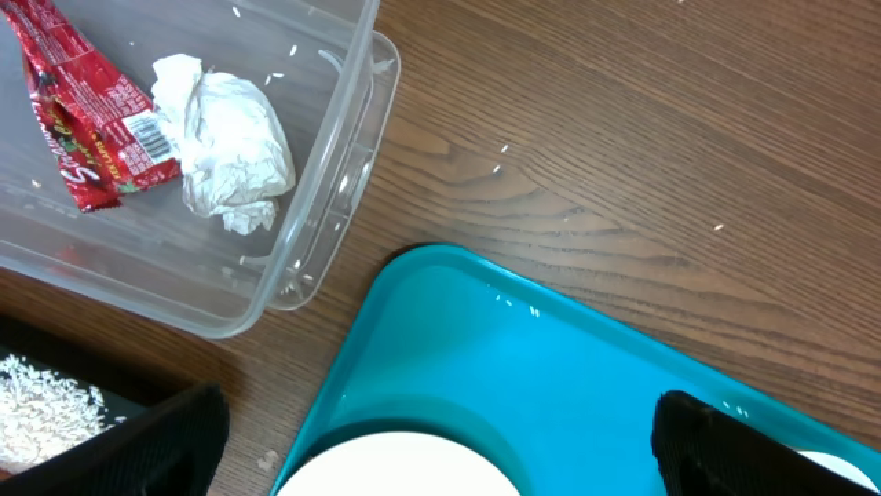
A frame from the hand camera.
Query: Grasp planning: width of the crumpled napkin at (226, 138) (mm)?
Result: About 58 mm across.
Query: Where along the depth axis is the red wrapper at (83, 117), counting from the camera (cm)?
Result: It's roughly 25.3 cm from the lens.
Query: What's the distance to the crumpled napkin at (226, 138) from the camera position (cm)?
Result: Roughly 25.2 cm from the viewpoint.
